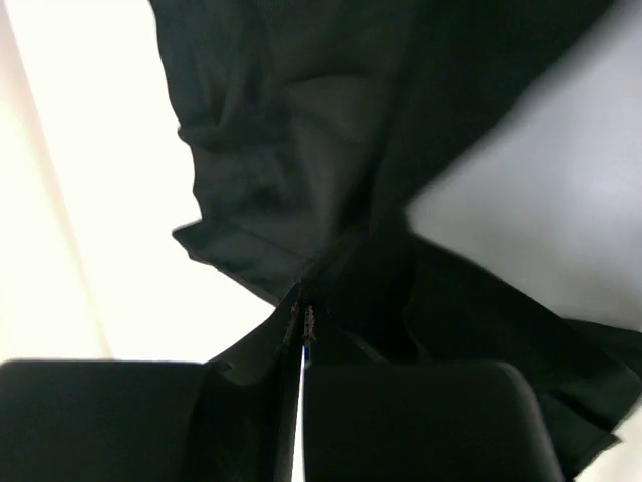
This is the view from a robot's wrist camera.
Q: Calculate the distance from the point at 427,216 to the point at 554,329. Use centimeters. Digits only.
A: 10.8
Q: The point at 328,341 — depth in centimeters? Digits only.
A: 9.0
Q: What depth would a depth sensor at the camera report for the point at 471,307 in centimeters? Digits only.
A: 26.3
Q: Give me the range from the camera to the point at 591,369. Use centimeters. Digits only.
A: 22.9
